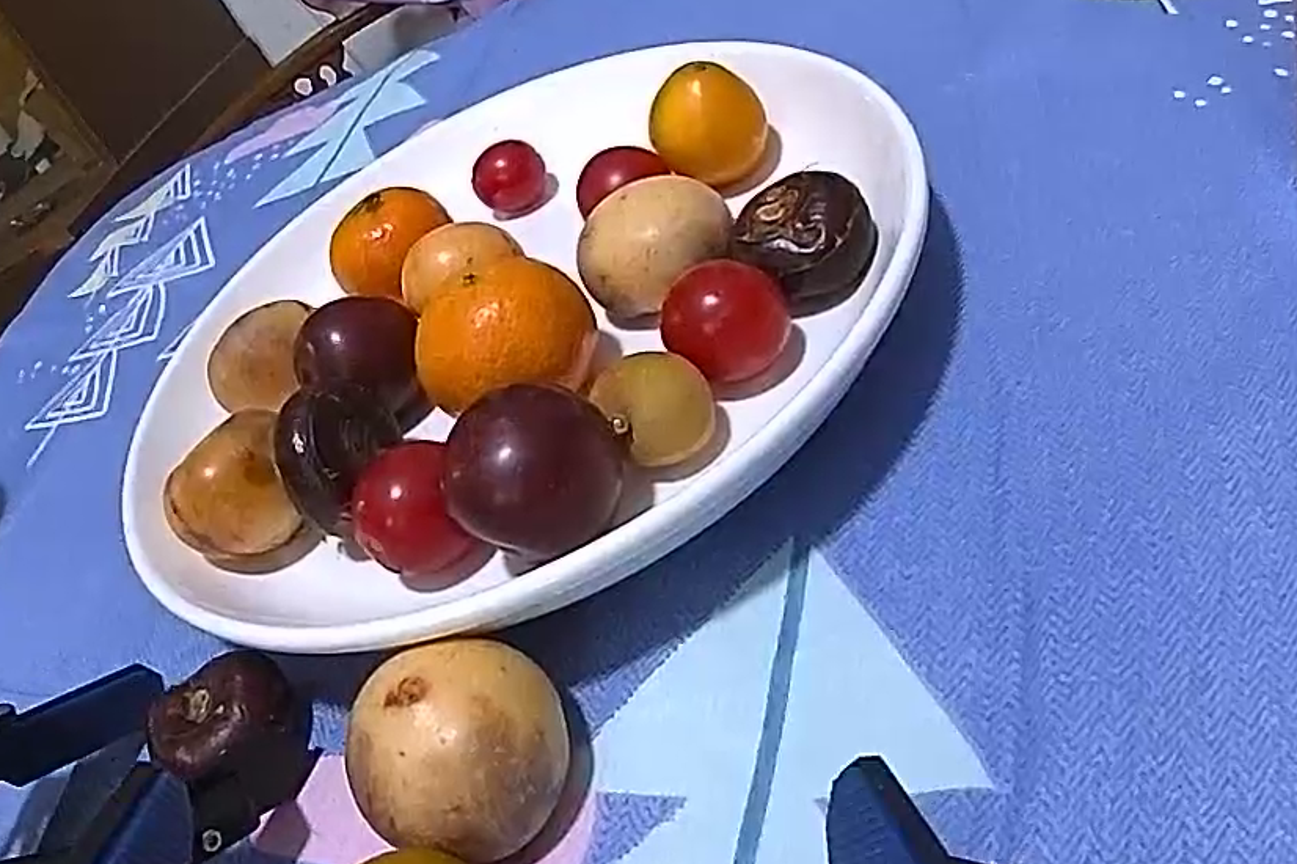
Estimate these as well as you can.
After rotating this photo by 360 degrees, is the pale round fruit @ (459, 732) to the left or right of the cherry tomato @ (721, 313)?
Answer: left
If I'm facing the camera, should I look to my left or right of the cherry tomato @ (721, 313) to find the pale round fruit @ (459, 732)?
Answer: right
